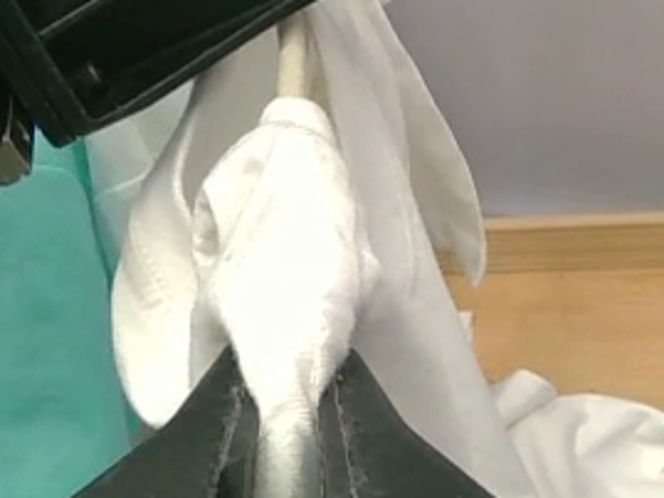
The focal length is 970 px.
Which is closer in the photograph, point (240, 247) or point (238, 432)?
point (238, 432)

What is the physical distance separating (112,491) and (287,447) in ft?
0.087

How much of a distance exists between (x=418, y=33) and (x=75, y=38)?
2.044 feet

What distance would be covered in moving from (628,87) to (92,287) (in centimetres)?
52.8

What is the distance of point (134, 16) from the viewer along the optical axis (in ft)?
0.658

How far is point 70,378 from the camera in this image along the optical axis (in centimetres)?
36.2

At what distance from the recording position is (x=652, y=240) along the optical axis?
76.3 centimetres

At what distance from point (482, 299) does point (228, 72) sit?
0.587 metres

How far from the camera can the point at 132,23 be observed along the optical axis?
0.660 ft

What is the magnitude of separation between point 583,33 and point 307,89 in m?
0.584

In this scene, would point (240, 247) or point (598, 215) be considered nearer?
point (240, 247)

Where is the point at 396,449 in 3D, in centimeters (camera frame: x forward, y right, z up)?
(9.9, 0.6, -2.1)

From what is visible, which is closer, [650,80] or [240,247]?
[240,247]

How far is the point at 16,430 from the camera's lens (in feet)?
1.183

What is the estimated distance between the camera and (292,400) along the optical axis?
0.379ft

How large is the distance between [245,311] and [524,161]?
737 millimetres

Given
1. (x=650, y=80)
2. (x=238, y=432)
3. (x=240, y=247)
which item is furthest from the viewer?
(x=650, y=80)

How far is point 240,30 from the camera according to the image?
8.20 inches

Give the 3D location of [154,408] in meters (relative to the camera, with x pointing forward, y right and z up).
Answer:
(0.203, -0.037, -0.033)

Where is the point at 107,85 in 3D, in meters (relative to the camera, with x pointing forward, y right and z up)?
(0.205, -0.048, 0.035)

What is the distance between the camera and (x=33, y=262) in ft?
1.151

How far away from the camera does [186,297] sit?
0.693 feet

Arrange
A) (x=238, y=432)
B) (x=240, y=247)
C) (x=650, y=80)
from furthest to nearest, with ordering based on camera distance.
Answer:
(x=650, y=80) > (x=240, y=247) > (x=238, y=432)
